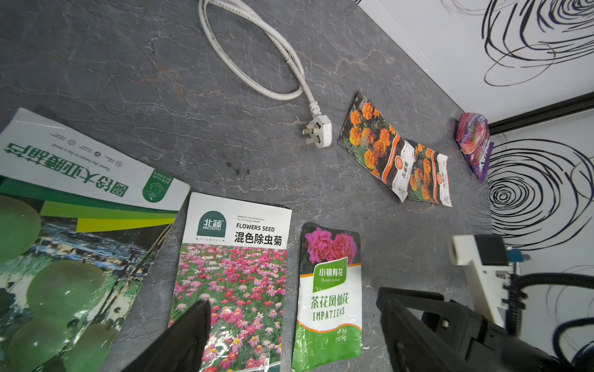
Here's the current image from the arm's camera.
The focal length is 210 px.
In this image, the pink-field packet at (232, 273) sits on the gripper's left.
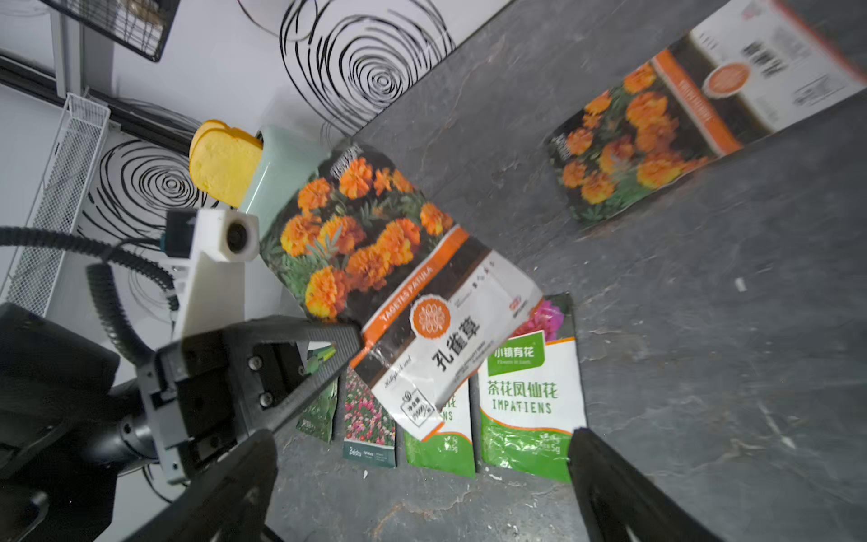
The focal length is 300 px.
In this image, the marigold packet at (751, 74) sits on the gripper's right.
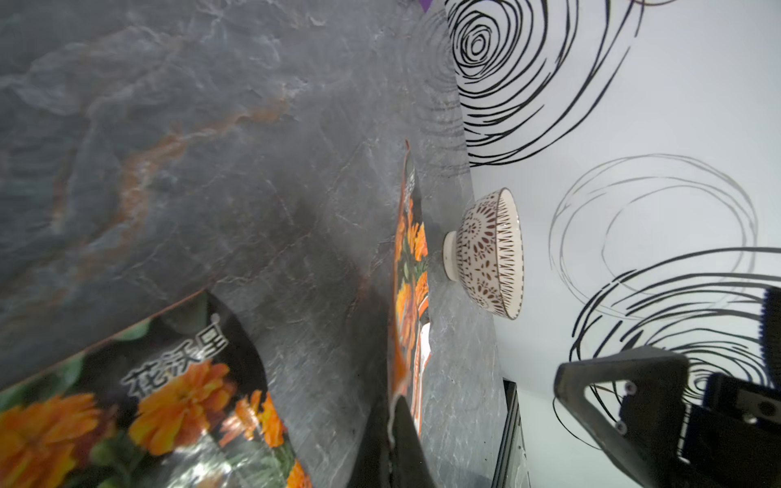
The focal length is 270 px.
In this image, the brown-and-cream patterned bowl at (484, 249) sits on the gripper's right.
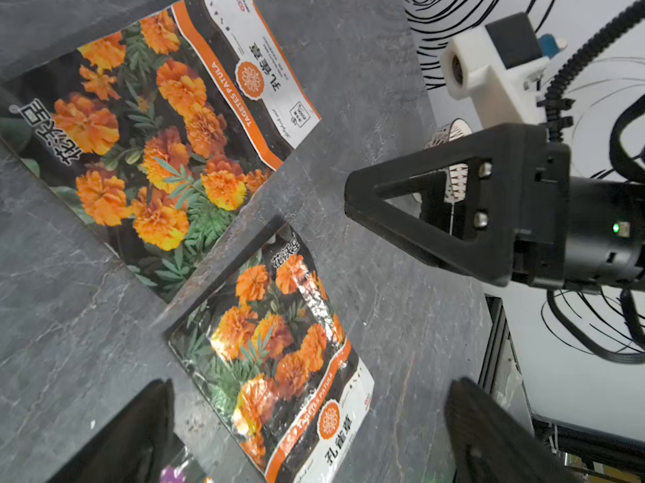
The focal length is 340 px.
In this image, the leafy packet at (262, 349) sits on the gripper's left.
